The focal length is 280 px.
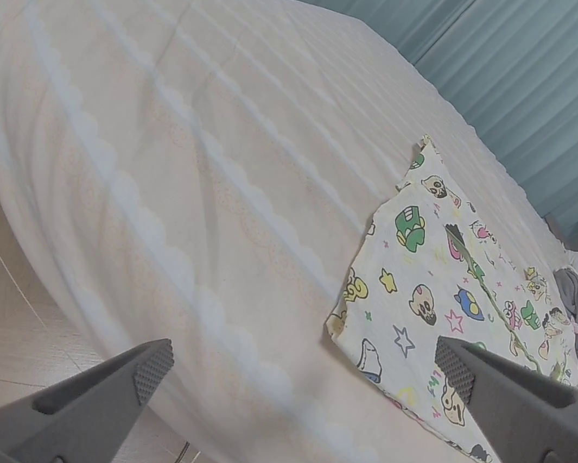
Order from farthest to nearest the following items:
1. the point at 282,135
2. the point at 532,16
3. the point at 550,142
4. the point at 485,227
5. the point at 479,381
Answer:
the point at 550,142 > the point at 532,16 > the point at 485,227 > the point at 282,135 > the point at 479,381

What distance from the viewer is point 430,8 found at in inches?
43.60

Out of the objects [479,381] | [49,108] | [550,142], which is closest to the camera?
[479,381]

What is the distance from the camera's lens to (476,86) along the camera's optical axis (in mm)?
1221

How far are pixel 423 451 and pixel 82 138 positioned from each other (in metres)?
0.33

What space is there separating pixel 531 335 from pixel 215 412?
1.564 ft

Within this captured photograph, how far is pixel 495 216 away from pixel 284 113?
1.837 ft

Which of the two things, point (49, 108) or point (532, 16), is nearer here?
point (49, 108)

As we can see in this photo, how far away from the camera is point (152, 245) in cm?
15.4

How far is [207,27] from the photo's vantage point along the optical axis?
304 mm

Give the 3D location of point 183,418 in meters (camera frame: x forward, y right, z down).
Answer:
(0.172, -0.074, 0.131)

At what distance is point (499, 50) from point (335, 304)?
168.7 cm

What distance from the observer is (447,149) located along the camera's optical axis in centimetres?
60.6

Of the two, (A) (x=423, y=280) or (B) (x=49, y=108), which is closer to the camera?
(B) (x=49, y=108)

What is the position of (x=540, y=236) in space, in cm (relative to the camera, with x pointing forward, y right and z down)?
(84.8, 96.5, 4.3)

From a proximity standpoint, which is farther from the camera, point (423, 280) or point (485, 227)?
point (485, 227)

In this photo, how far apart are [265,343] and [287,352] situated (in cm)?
1.5

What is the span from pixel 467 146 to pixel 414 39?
2.973 ft

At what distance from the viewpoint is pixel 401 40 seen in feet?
4.20

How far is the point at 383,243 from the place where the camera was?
25.3 centimetres

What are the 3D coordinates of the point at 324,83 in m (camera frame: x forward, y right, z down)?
(0.396, 0.054, -0.226)

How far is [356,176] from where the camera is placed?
0.980ft

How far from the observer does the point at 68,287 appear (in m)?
0.16
